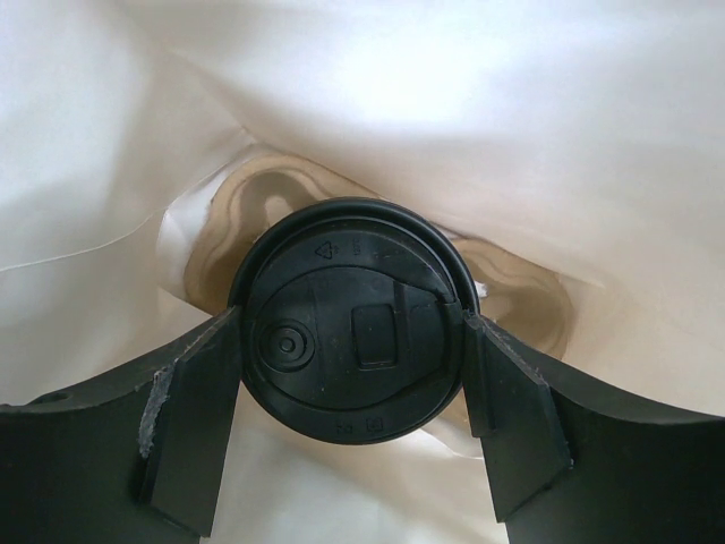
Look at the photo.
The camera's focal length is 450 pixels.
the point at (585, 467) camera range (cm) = 7
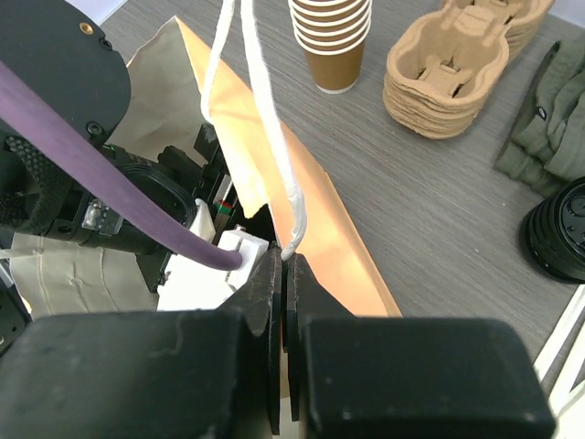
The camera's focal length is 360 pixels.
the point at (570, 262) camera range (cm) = 32
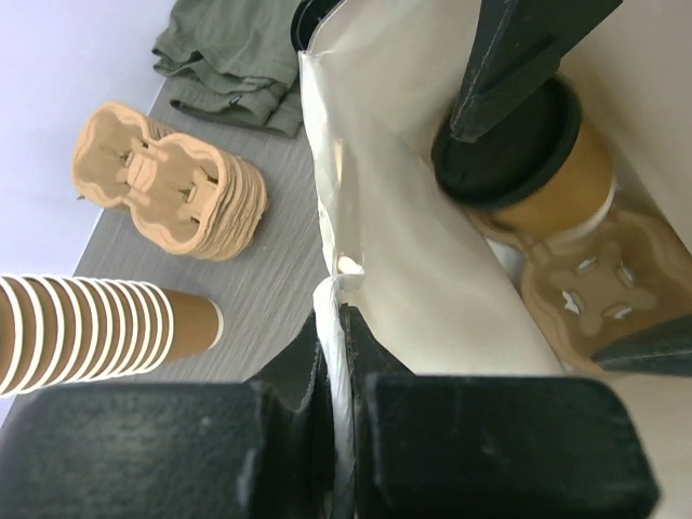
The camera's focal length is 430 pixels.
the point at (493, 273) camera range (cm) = 31
